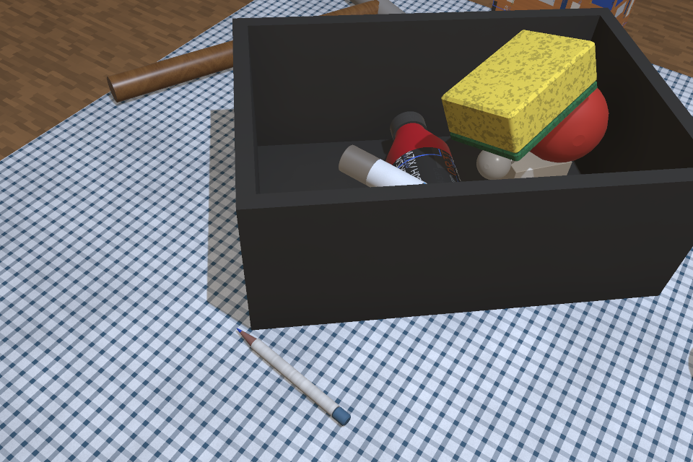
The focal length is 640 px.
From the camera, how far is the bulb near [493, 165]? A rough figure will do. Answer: Around 469 millimetres.
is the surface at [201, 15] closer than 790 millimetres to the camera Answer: Nope
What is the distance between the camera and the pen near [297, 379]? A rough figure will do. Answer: Its depth is about 405 millimetres.
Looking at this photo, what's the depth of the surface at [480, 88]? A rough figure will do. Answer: It's 426 millimetres away.
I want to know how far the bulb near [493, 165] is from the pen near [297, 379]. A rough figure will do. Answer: I'd say 209 millimetres.
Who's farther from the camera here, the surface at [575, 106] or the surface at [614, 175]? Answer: The farther one is the surface at [575, 106].
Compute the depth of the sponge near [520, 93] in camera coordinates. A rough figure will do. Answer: Roughly 408 millimetres.
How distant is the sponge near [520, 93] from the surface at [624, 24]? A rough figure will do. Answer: They're about 239 millimetres apart.
